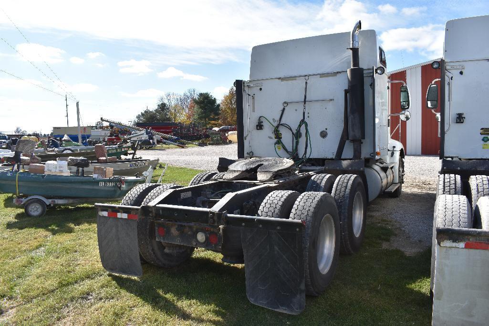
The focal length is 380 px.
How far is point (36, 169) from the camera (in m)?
7.95
